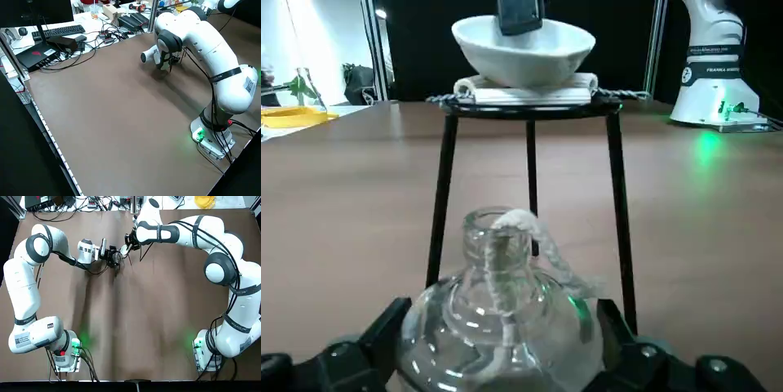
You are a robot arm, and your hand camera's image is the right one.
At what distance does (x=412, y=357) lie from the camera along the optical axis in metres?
0.119

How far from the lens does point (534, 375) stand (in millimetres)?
112

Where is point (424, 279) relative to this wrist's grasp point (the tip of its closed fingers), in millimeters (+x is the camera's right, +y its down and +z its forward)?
(-62, 6, 69)

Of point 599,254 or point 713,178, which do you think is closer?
point 599,254

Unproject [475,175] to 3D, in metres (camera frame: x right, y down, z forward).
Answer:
(-0.067, -0.034, 0.437)

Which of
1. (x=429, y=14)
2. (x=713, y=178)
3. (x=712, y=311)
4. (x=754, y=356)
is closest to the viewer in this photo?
(x=754, y=356)

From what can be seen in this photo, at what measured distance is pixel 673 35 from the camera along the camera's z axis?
47.77 inches

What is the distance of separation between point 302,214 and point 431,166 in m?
0.188

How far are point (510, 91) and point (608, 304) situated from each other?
9.6 cm

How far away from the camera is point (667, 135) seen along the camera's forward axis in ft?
2.243

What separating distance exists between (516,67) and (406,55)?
4.339 feet

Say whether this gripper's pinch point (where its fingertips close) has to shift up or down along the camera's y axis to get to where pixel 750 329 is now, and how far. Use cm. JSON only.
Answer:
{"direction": "down", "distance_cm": 2.4}

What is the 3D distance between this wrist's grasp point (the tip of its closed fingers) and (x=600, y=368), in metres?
0.052

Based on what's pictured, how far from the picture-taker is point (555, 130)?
747mm

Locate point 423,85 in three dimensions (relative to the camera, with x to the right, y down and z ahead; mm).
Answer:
(-411, -471, 1288)

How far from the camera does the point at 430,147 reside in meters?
0.587

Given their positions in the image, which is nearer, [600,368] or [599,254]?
[600,368]

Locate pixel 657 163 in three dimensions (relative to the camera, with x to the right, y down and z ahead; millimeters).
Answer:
(210, -58, 495)

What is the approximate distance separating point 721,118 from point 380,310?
31.84 inches

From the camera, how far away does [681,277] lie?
0.228 m

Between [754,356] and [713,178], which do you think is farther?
[713,178]

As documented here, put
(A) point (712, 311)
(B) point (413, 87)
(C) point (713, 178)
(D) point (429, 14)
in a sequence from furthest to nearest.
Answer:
1. (B) point (413, 87)
2. (D) point (429, 14)
3. (C) point (713, 178)
4. (A) point (712, 311)

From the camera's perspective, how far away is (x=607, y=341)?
0.117 m

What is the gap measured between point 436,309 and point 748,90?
2.861 feet

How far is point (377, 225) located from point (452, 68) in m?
1.119

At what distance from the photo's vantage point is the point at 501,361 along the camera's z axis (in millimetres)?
112

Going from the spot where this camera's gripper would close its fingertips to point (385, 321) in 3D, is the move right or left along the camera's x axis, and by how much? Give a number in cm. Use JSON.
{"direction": "left", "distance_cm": 4.3}
